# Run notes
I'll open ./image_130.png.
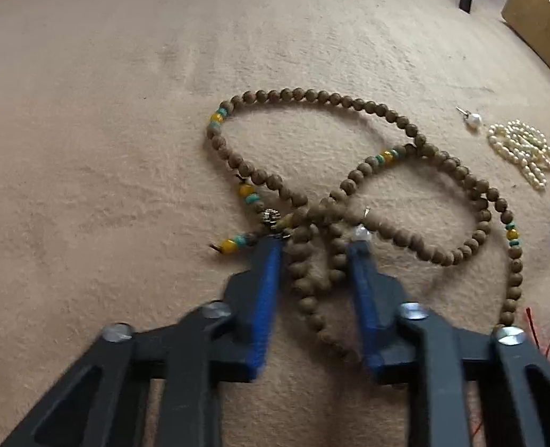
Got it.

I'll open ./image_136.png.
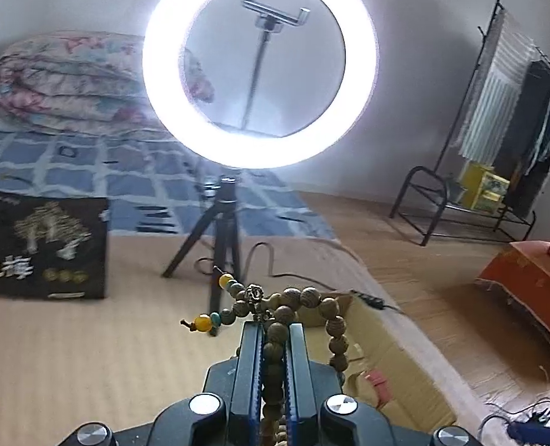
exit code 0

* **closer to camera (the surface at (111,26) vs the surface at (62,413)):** surface at (62,413)
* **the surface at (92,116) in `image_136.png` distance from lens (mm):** 992
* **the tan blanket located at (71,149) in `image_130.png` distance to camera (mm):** 136
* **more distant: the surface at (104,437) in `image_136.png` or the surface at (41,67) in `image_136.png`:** surface at (41,67) in `image_136.png`
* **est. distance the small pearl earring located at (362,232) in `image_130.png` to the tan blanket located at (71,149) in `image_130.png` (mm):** 140
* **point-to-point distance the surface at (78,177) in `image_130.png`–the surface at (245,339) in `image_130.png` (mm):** 108
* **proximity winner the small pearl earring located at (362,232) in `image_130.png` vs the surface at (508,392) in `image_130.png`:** surface at (508,392) in `image_130.png`
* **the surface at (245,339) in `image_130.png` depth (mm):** 78
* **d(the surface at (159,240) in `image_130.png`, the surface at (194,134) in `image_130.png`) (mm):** 53
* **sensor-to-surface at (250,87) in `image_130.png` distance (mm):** 162
